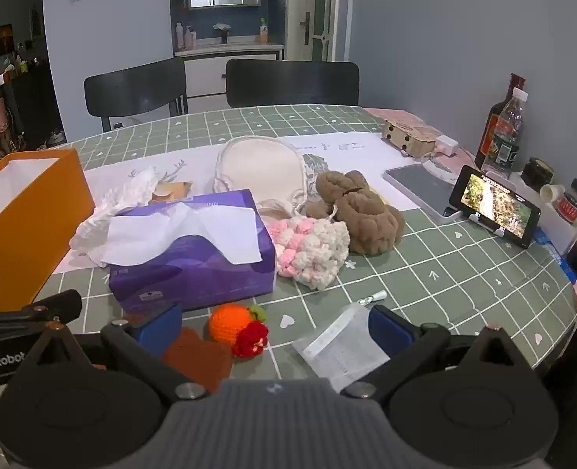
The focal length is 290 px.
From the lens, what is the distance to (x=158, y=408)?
47mm

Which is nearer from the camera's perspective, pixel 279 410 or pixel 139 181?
pixel 279 410

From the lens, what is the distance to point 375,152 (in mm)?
552

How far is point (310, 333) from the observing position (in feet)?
0.84

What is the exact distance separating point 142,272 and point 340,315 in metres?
0.17

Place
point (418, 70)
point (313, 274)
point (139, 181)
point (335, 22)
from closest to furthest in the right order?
point (313, 274) < point (139, 181) < point (418, 70) < point (335, 22)

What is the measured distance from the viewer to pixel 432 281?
0.31m

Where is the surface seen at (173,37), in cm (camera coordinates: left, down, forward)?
(76.6, -134.8, 153.4)

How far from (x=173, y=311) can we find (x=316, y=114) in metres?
0.69

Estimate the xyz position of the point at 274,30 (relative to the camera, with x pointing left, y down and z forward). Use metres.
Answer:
(0.089, -1.563, 1.827)

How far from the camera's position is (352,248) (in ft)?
1.09

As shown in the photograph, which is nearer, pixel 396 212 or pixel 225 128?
pixel 396 212

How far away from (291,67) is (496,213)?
2.173 ft

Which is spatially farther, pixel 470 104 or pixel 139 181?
pixel 470 104

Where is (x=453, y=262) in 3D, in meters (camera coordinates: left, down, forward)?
(-0.214, 0.035, 0.332)

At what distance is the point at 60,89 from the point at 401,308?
7.380 feet

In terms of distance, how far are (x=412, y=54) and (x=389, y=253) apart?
758 mm

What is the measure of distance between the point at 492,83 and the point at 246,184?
62.7 centimetres

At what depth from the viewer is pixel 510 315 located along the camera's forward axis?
268 mm

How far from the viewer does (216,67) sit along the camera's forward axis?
1732 millimetres

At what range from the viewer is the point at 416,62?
724 millimetres

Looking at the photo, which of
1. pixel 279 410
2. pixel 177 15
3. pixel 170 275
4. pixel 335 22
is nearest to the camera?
pixel 279 410

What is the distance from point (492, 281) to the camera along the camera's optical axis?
0.31 m
